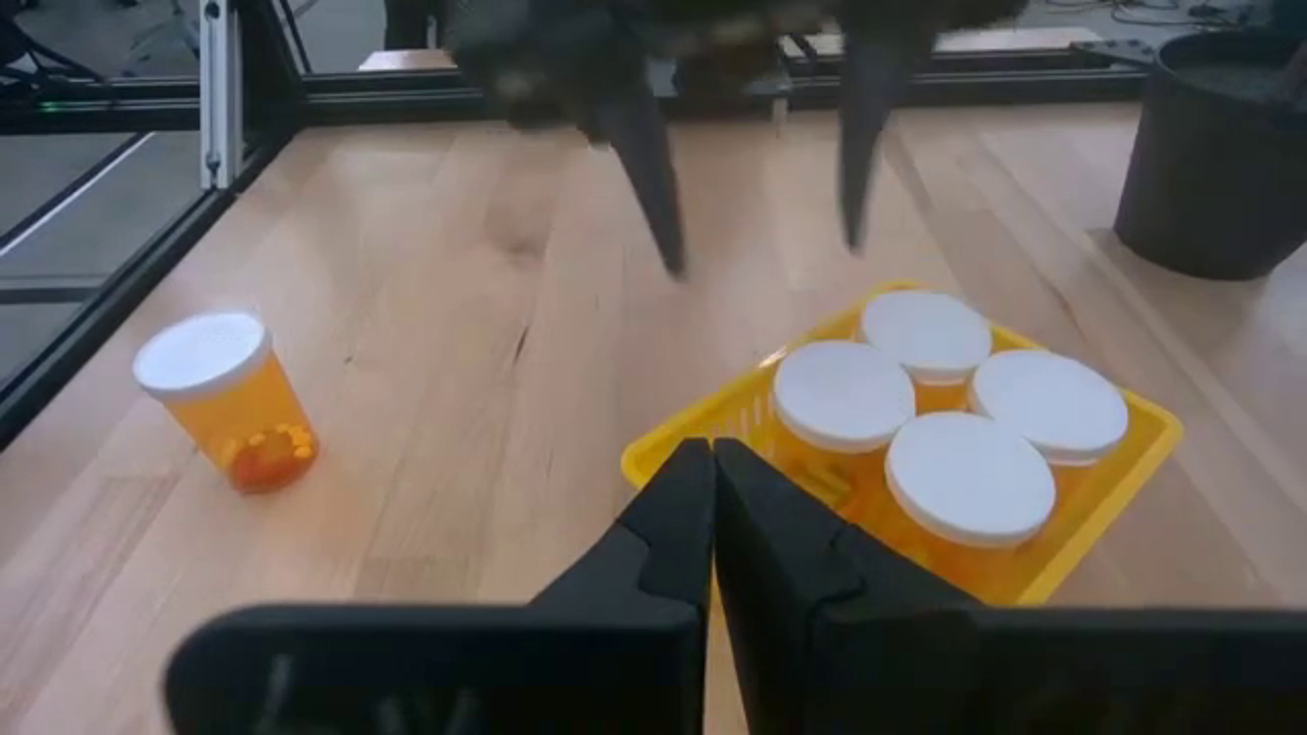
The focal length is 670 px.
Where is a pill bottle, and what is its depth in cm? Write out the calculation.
Position in the image: (207, 366)
Edges: (174, 325), (306, 468)
Size in the image = sqrt((306 - 174)^2 + (468 - 325)^2) = 195 px
Real size: about 7.6 cm
Depth = focal length * real size / size in the image = 670 * 7.6 / 195 = 26.1 cm
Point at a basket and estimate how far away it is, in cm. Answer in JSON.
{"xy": [732, 415], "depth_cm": 23.9}
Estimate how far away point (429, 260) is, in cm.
40.9
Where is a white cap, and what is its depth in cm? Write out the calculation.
Position in the image: (842, 388)
Edges: (775, 397), (913, 397)
Size in the image = 913 - 775 = 138 px
Real size: about 4.5 cm
Depth = focal length * real size / size in the image = 670 * 4.5 / 138 = 21.8 cm
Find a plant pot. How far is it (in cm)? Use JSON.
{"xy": [1214, 197], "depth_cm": 33.7}
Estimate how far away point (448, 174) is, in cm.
49.4
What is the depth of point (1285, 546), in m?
0.25
